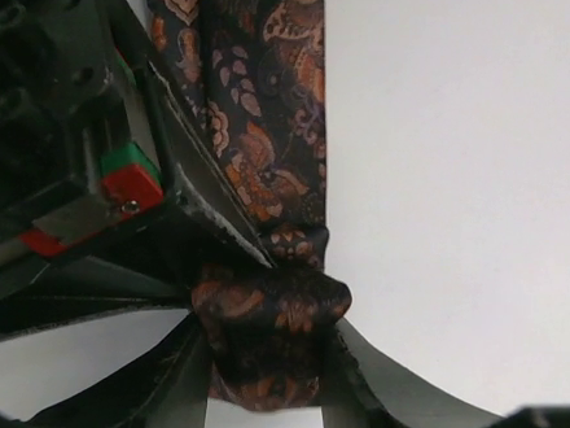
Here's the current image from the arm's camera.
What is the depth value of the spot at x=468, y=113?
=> 156 mm
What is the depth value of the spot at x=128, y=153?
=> 71 mm
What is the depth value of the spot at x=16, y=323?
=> 107 mm
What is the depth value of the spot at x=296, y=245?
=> 150 mm
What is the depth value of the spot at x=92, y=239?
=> 77 mm
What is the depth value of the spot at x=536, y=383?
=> 186 mm
